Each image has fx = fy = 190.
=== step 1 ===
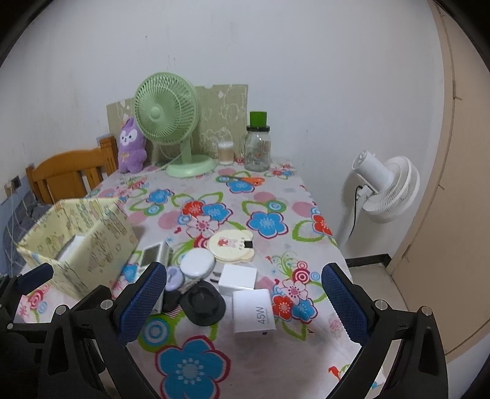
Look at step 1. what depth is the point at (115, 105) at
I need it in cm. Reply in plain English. In camera coordinates, the point at (115, 105) has a depth of 55.4 centimetres.
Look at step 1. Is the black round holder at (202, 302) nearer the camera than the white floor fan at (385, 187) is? Yes.
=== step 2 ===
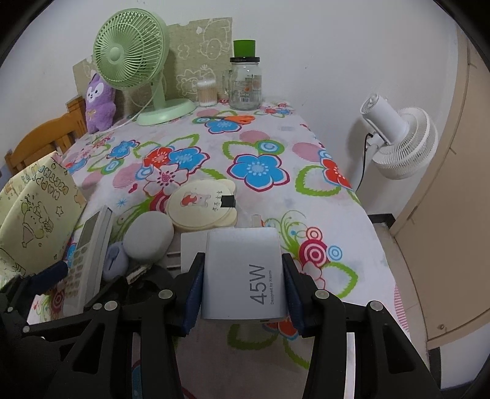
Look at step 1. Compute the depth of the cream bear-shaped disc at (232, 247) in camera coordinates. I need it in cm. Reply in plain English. The depth of the cream bear-shaped disc at (232, 247) is 29.6 centimetres.
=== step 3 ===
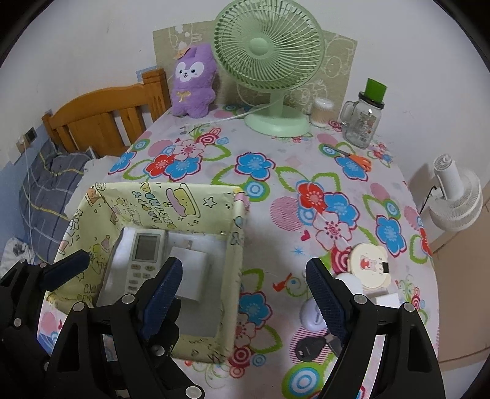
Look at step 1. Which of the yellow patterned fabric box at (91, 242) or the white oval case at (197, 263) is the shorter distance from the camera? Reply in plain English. Out of the yellow patterned fabric box at (91, 242) and the white oval case at (197, 263), closest to the camera is the yellow patterned fabric box.
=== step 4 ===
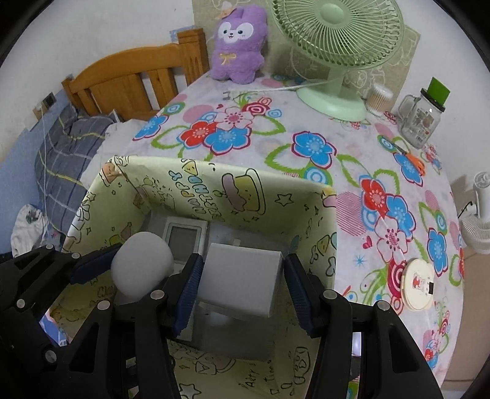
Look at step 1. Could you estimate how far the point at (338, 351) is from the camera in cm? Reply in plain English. Looking through the camera, the point at (338, 351) is about 15.4 centimetres away.
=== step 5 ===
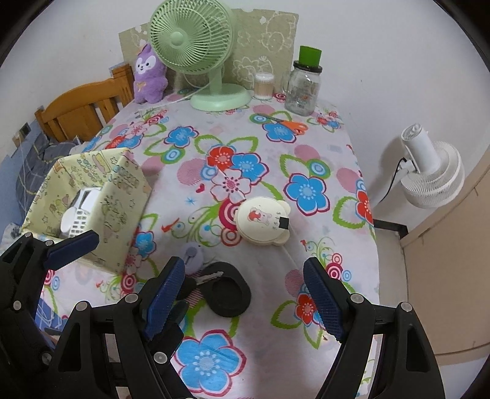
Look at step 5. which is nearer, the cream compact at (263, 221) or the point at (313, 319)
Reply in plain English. Between the cream compact at (263, 221) and the point at (313, 319), the one that comes first in depth is the point at (313, 319).
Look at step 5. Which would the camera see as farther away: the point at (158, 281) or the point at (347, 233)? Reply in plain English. For the point at (158, 281) versus the point at (347, 233), the deeper object is the point at (347, 233).
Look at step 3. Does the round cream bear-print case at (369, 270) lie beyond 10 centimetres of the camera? Yes.
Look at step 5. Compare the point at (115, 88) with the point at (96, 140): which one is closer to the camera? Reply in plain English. Of the point at (115, 88) and the point at (96, 140), the camera is closer to the point at (96, 140).
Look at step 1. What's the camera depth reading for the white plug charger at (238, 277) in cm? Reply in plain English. The camera sees the white plug charger at (238, 277) at a depth of 23.0 centimetres.
